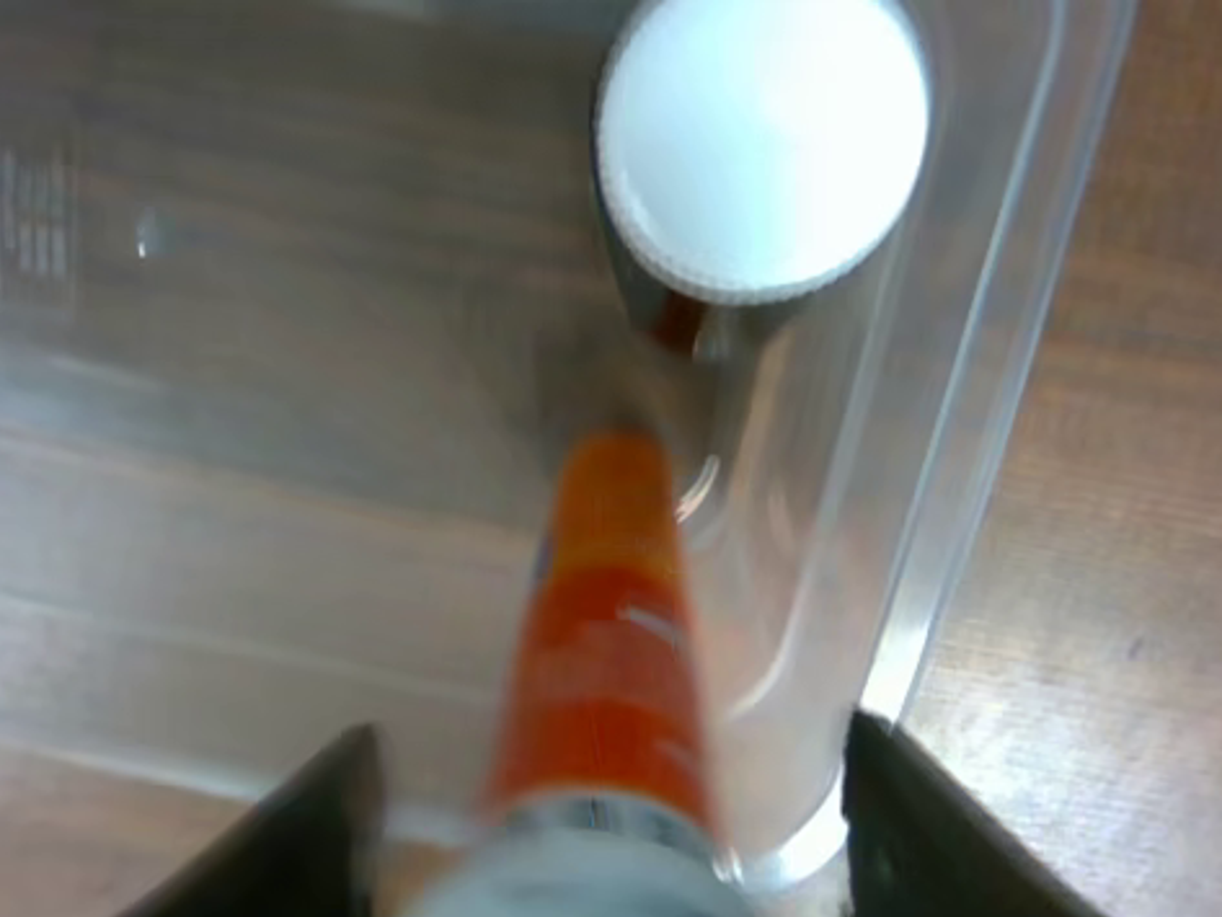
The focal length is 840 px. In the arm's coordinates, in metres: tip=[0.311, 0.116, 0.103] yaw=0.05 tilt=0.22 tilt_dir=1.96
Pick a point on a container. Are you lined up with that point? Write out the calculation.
Container: pixel (184, 259)
Where the gripper would land: (617, 504)
Error right in the picture: about -0.105 m
Error up in the picture: about 0.058 m
Picture right, in the arm's axes = (cos(yaw), sin(yaw)) = (cos(0.05), sin(0.05)) = (0.999, 0.050)
Picture up, in the arm's axes = (-sin(yaw), cos(yaw)) = (-0.050, 0.999)
Move = error right * picture right + error up * picture up = -0.105 * (0.999, 0.050) + 0.058 * (-0.050, 0.999) = (-0.108, 0.053) m
New position = tip + move = (0.311, 0.116) + (-0.108, 0.053) = (0.203, 0.169) m
Distance to move = sqrt((-0.108)^2 + 0.053^2) = 0.120 m
Lined up (within 0.02 m)? 0.120 >= 0.02, so no
